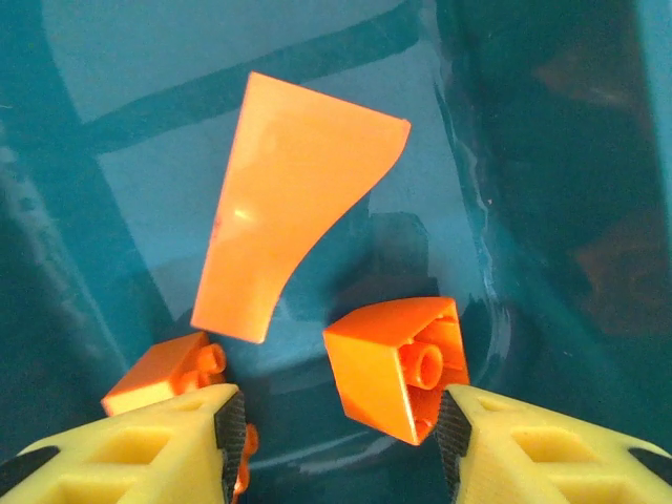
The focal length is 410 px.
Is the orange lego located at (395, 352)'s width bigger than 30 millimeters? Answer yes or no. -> yes
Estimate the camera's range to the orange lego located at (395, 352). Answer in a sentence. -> The picture puts the orange lego located at (395, 352) at a depth of 107 millimeters.
